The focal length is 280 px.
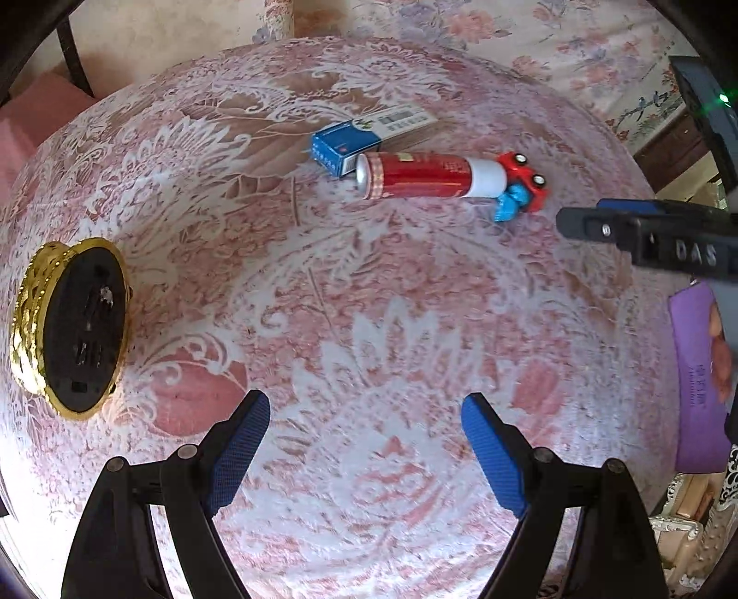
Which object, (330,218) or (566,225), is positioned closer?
(566,225)

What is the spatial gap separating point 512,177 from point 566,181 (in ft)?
0.433

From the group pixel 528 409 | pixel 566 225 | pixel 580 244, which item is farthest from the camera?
pixel 580 244

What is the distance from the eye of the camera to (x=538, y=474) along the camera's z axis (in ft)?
0.202

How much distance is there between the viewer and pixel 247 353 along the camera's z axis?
0.154 m

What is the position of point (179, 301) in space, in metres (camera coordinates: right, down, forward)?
(-0.117, -0.011, 0.153)

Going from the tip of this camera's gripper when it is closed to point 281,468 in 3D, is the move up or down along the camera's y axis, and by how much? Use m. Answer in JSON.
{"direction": "down", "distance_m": 0.050}

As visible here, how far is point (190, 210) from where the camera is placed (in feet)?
0.551

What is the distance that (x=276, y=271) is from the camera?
0.551 ft

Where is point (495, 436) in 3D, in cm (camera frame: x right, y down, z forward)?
(4.3, 3.9, 8.2)

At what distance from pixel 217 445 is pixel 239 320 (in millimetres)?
97

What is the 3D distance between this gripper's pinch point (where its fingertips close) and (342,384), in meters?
0.030

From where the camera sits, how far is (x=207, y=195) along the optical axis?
0.173 m

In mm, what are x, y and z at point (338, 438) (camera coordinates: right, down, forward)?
(-14, 67, 149)

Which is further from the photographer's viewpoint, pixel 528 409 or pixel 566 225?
pixel 528 409

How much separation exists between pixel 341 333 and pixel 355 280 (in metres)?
0.034

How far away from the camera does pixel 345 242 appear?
180mm

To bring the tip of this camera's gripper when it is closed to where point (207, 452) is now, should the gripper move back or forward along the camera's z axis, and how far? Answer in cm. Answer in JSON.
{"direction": "back", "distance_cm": 6.2}

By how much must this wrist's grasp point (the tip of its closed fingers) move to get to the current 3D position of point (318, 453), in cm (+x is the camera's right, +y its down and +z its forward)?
(-2.6, 4.1, 1.5)

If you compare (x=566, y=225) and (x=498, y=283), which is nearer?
(x=566, y=225)

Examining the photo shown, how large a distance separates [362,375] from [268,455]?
0.238 feet

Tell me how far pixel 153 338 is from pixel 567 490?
21.3 centimetres

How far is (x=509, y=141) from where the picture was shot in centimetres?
23.9

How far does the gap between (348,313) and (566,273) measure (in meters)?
0.192

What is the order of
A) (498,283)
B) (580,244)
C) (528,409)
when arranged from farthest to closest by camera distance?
(580,244) → (498,283) → (528,409)

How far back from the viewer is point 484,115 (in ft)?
0.810

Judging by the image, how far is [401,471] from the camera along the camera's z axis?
0.486 feet
